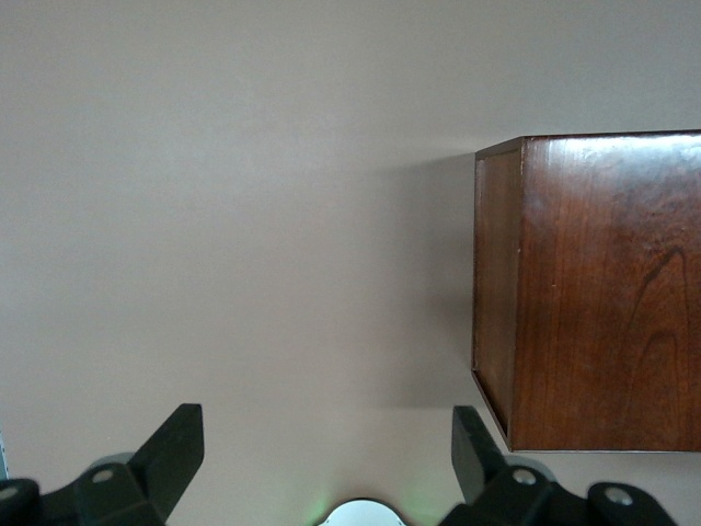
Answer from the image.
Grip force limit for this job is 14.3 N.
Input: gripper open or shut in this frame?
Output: open, fingers spread apart
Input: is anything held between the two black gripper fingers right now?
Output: No, there's nothing gripped between the fingers.
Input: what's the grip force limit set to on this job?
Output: The grip force limit is 14.3 N.
Input: How far apart, point to point, are the box at pixel (602, 297) and the point at (126, 25) in inches?
Output: 28.8 inches
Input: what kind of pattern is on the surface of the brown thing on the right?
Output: It has a dark wood grain pattern with curved, arch-like lines.
